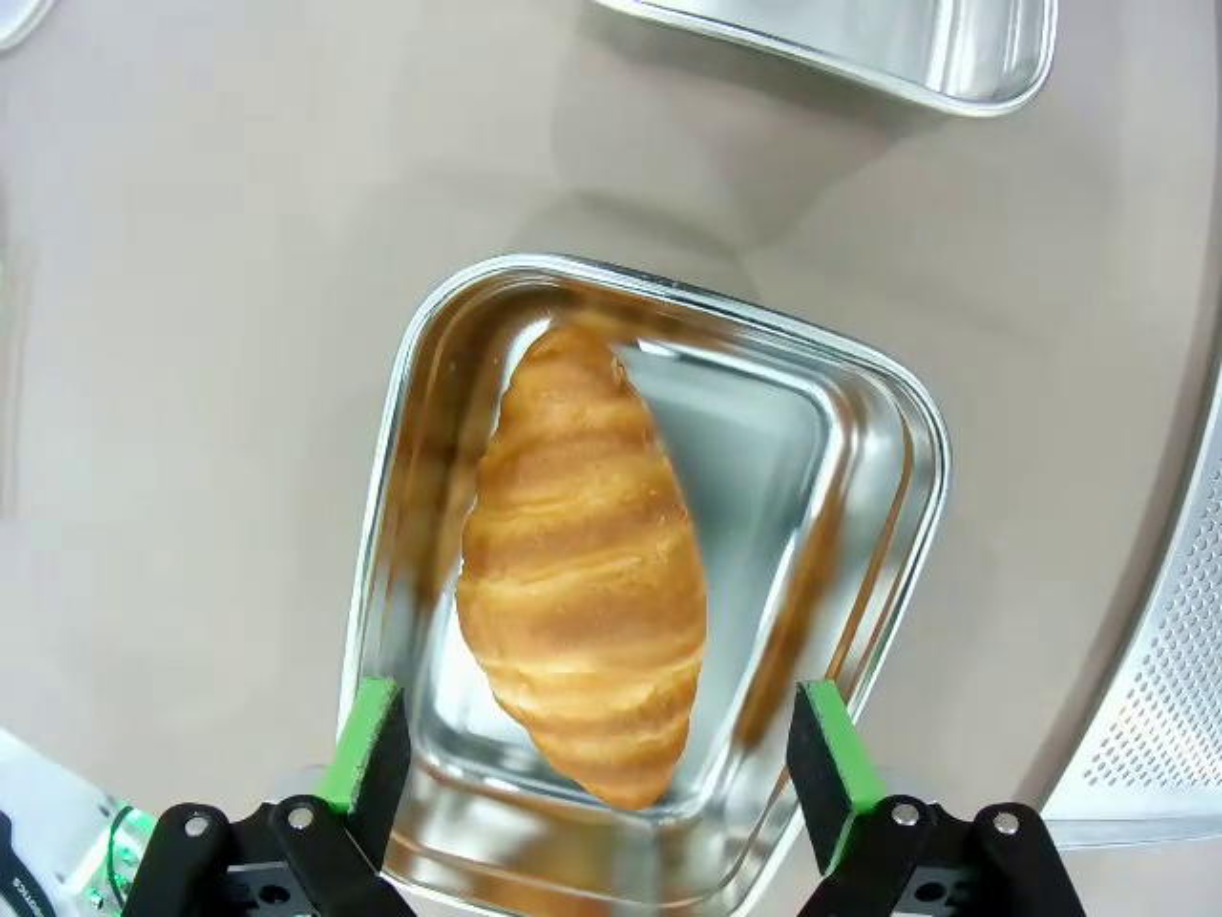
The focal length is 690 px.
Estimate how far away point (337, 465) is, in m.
0.209
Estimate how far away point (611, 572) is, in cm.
16.9
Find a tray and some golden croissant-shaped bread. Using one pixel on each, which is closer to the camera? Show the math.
Tray: at (808, 449), depth ≈ 19.5 cm
Golden croissant-shaped bread: at (583, 612), depth ≈ 16.8 cm
Depths: 16.8 < 19.5
Closer: golden croissant-shaped bread
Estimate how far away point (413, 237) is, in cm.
18.9
